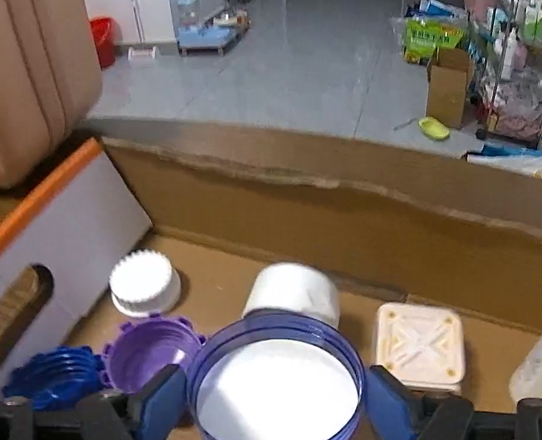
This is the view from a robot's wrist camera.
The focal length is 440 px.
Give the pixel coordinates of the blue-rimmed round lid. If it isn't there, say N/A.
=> (278, 402)
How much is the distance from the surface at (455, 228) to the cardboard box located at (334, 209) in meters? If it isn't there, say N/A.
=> 0.060
